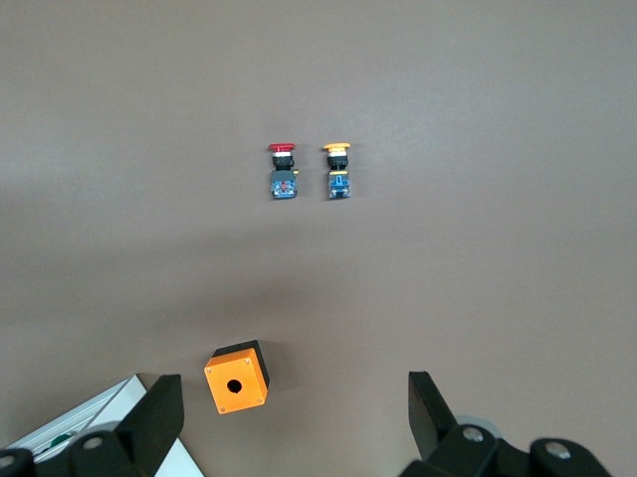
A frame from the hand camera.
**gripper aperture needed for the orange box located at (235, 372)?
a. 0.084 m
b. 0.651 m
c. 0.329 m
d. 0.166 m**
a. 0.084 m

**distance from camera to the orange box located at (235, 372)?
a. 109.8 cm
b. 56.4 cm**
b. 56.4 cm

